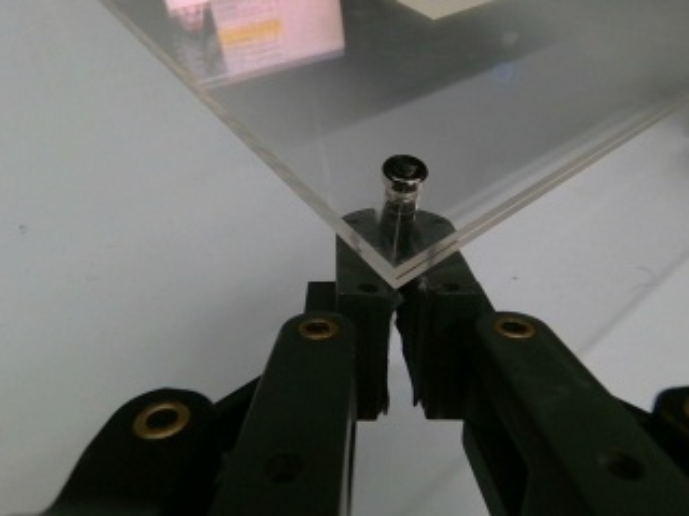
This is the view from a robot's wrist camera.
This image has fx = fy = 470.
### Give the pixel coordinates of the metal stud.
(403, 173)

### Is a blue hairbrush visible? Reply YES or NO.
NO

